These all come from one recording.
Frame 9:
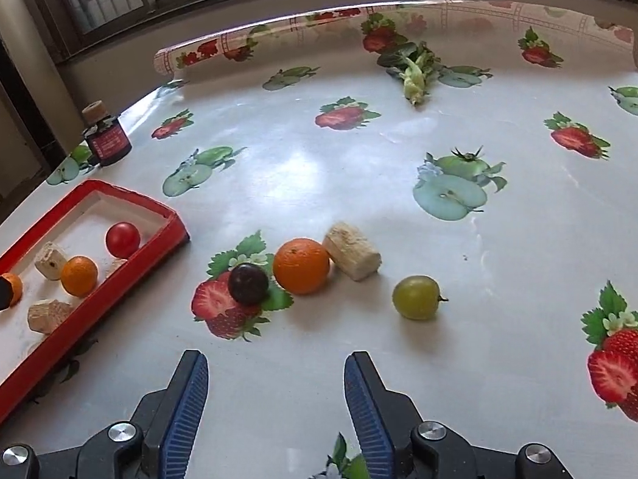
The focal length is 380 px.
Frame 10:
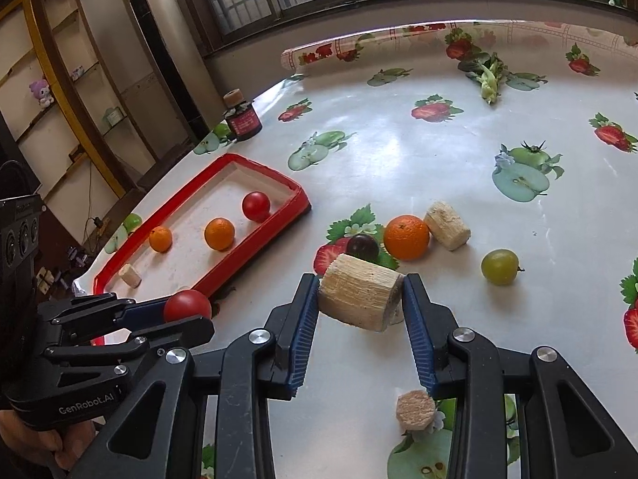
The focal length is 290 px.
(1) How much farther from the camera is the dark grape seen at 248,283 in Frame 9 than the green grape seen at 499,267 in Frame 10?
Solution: 6.0 cm
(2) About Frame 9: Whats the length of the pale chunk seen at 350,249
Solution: 4.0 cm
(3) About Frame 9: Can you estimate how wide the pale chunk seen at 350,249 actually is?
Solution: 2.5 cm
